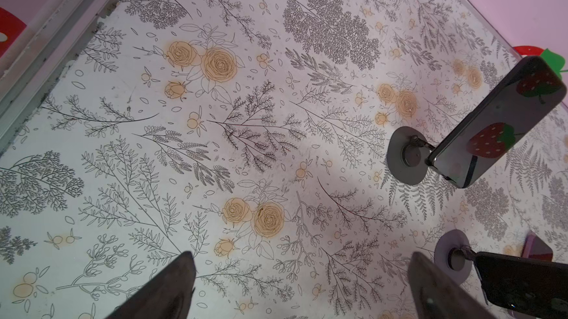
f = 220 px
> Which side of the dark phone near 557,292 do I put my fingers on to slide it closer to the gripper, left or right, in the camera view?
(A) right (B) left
A
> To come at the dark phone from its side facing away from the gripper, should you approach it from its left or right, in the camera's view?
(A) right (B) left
A
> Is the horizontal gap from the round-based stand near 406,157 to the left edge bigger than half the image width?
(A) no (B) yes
B
